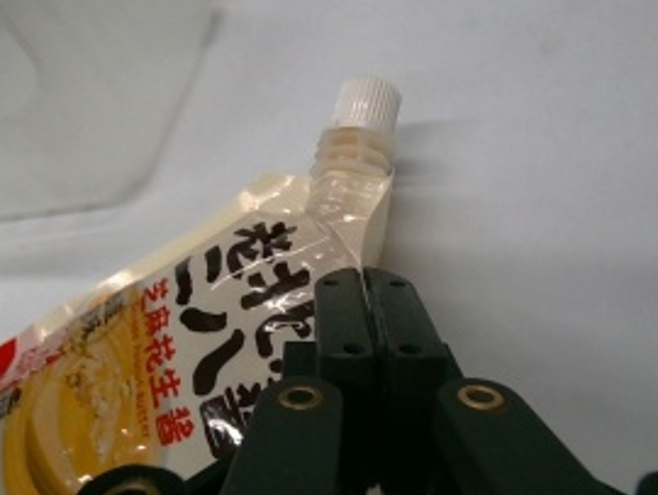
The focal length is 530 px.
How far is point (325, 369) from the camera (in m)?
0.08
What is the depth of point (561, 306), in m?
0.12
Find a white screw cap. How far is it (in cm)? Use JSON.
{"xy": [369, 98], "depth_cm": 13.4}
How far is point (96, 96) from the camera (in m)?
0.18
